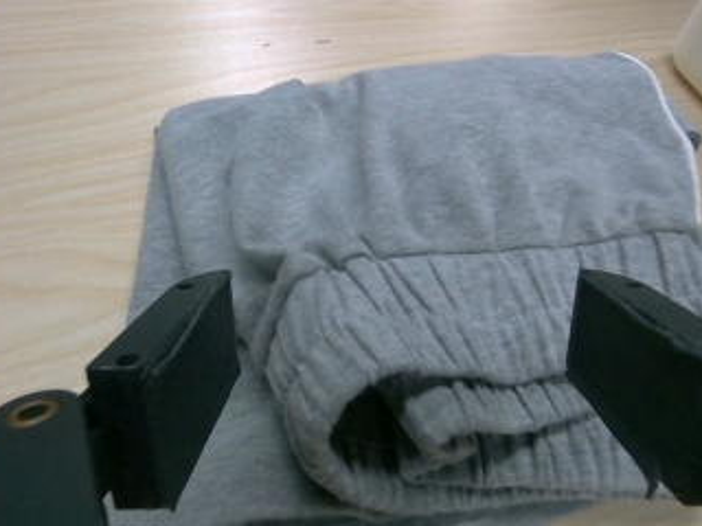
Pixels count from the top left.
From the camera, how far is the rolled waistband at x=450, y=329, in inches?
4.9 inches or so.
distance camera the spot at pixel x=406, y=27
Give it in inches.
Depth: 11.7 inches.
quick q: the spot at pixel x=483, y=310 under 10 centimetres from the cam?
No.
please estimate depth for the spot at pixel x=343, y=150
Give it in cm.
18.7 centimetres, roughly.
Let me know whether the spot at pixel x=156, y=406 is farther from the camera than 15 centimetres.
No.
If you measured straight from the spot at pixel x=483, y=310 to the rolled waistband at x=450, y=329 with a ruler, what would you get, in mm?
About 21 millimetres.
